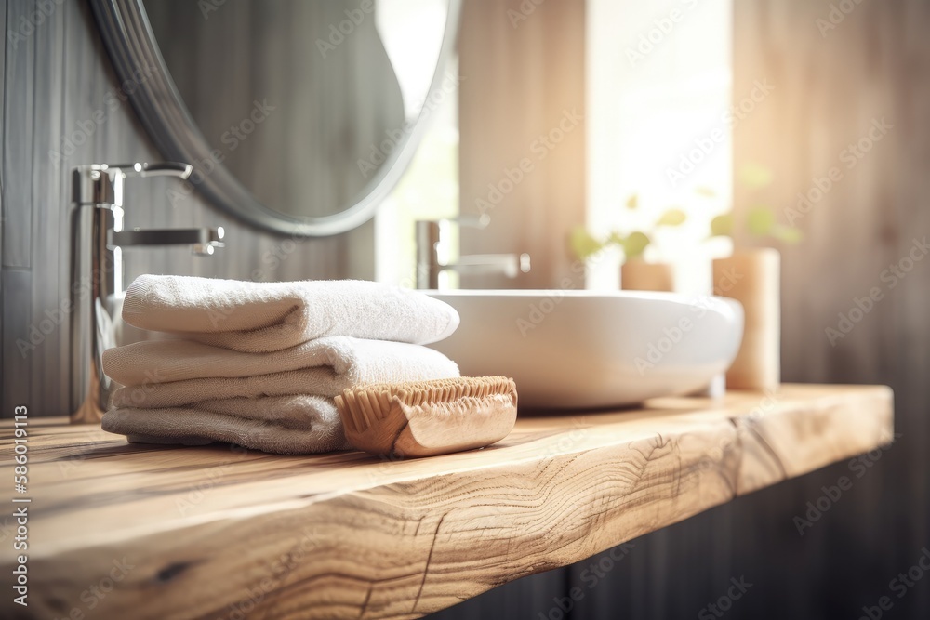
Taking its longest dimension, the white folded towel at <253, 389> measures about 269 mm.
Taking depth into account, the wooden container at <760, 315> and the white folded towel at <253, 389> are 965 mm apart.
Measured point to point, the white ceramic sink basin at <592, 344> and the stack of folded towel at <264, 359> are 439 mm apart.
